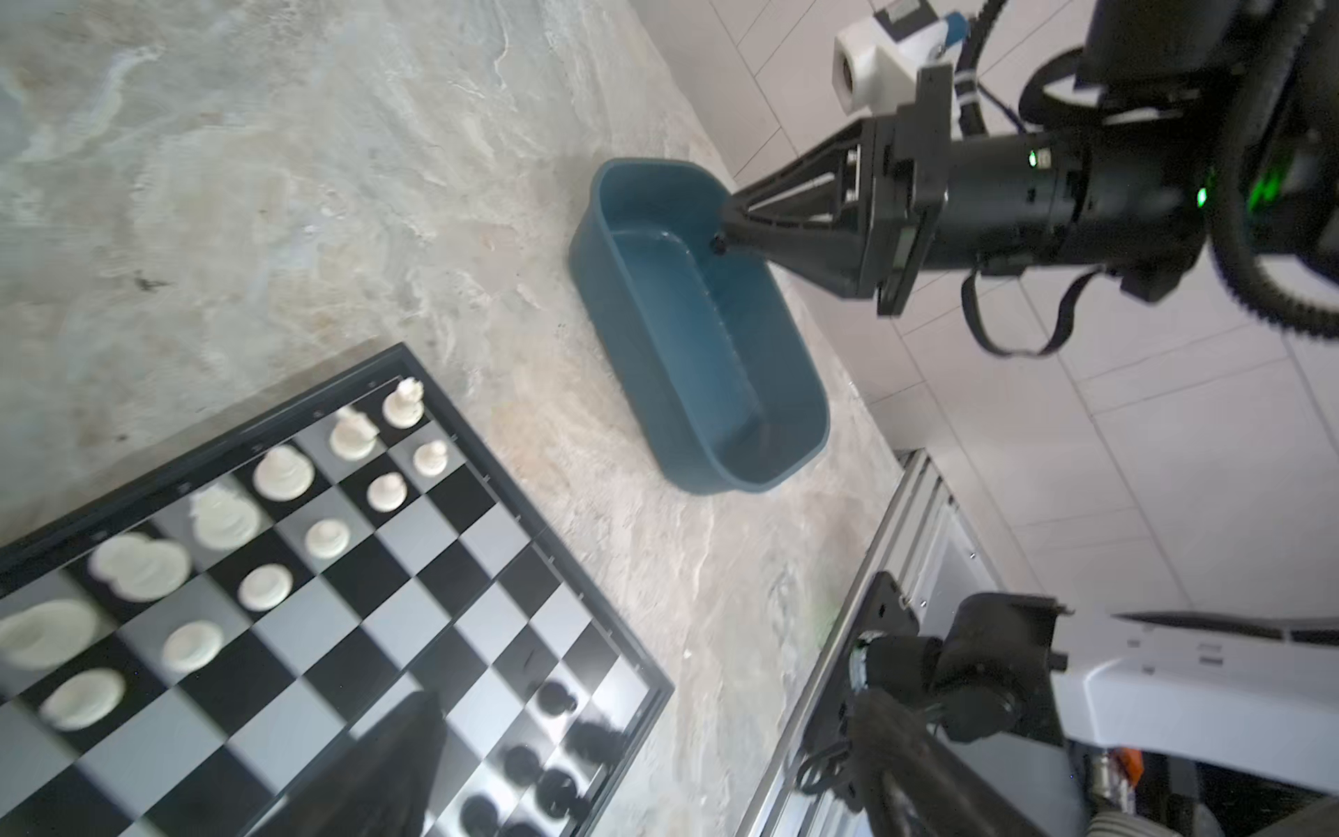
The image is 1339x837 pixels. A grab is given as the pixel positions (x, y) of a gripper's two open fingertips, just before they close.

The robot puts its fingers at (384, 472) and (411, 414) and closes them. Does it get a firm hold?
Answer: No

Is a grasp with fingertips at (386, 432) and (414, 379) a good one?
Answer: Yes

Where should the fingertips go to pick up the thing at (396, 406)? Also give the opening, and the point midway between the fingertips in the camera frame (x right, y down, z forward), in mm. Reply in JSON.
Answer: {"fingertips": [[391, 451], [416, 365]], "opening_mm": 47, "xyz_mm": [-125, -19, 243]}

